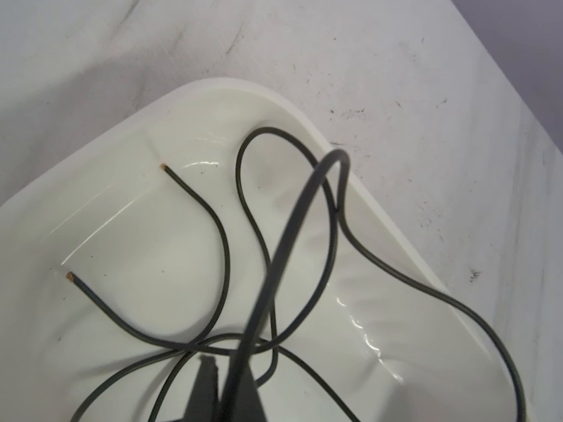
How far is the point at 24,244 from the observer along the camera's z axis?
11.0 centimetres

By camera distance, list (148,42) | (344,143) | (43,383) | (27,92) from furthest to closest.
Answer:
(344,143) > (148,42) > (27,92) > (43,383)

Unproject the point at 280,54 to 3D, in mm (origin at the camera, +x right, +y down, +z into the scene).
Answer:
(-2, -111, 249)

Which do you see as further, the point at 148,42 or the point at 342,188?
the point at 148,42

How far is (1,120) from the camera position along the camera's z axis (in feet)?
0.50

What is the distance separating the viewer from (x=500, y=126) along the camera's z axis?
0.35m

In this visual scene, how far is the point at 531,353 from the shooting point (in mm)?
297

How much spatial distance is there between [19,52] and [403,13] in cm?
32.2

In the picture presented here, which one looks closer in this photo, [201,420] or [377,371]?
[201,420]

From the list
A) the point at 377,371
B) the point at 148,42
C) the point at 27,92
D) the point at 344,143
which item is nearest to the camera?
the point at 27,92

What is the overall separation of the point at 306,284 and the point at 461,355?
8.2cm

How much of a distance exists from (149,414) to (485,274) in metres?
0.26

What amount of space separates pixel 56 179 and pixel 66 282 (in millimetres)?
66

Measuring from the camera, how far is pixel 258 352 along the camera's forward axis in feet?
0.63

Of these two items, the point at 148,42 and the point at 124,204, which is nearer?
the point at 124,204

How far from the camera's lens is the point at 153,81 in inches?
7.77

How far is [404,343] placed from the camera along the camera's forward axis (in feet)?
0.70

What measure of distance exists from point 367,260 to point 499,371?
7.3cm

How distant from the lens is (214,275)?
7.43 inches

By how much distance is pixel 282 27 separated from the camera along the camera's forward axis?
0.839ft

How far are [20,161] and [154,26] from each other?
0.12 m

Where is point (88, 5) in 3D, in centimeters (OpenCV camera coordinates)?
(-12.2, -12.2, 18.7)

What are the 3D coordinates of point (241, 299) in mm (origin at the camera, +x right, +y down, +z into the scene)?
(-24, 47, 193)
